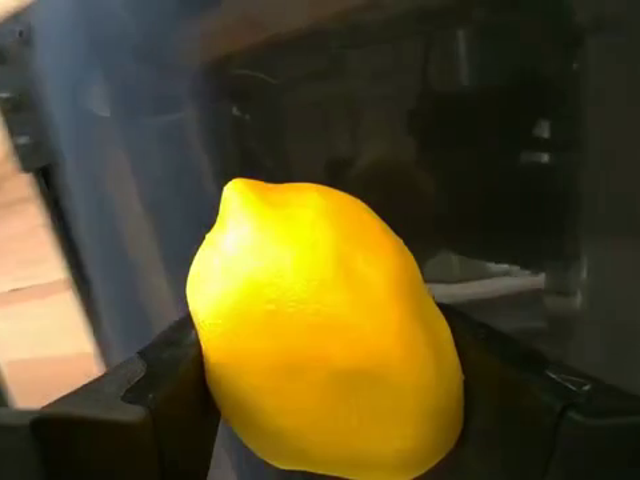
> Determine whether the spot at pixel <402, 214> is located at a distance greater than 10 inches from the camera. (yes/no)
No.
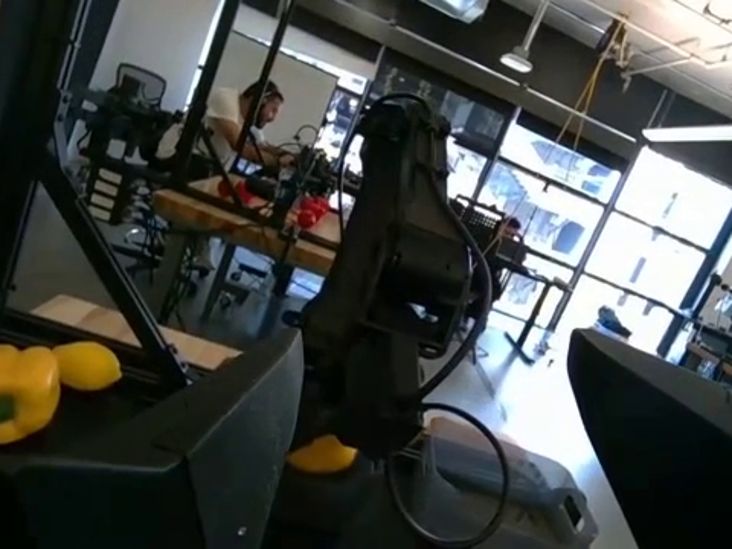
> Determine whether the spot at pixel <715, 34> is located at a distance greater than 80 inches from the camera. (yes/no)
Yes.
